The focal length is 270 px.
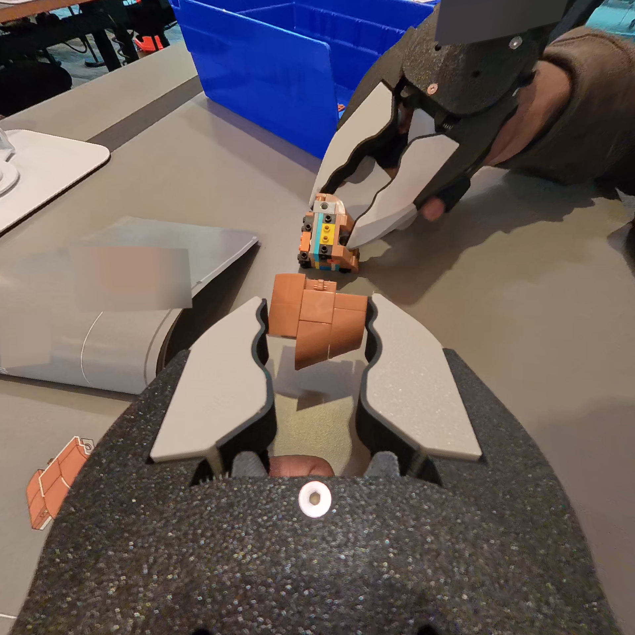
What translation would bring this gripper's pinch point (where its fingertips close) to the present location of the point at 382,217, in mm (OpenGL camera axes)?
(45, 60, -40)

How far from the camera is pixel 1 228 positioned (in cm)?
23.6

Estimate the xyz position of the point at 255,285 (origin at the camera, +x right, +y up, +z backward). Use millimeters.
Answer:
(-50, 26, -214)

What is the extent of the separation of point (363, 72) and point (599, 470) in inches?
20.03

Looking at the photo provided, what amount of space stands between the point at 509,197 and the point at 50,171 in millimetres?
492

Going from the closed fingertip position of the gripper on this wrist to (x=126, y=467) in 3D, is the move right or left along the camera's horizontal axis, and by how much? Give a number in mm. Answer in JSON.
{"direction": "left", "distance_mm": 41}

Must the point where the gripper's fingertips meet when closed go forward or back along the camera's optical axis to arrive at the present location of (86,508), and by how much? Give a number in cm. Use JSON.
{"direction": "back", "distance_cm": 9.2}

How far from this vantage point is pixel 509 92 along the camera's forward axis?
0.492 ft

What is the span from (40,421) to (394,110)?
0.28 meters

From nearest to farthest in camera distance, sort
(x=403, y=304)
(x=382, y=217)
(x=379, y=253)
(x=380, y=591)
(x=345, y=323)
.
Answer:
(x=380, y=591)
(x=345, y=323)
(x=382, y=217)
(x=403, y=304)
(x=379, y=253)

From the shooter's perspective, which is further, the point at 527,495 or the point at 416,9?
the point at 416,9

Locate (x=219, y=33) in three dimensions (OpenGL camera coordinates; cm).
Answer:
(-11.1, 32.0, -30.0)

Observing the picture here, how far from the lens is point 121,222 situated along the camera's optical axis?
245 mm

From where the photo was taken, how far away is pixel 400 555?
1.69 inches

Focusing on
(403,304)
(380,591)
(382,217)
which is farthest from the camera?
(403,304)

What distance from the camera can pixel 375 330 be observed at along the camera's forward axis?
0.10 metres

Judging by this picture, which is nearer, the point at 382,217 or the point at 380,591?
the point at 380,591

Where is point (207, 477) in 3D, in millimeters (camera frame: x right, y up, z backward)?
(-26, -39, -64)

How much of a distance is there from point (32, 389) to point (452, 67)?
30.8cm

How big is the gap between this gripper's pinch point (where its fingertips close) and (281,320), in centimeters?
2.4

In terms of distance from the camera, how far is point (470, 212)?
0.886 feet

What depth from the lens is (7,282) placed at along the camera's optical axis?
0.15 meters

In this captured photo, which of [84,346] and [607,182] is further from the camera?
[607,182]

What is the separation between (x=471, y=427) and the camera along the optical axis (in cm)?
6.7

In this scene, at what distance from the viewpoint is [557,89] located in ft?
0.61

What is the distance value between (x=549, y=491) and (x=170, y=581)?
0.07 metres

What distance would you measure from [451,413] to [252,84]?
0.41m
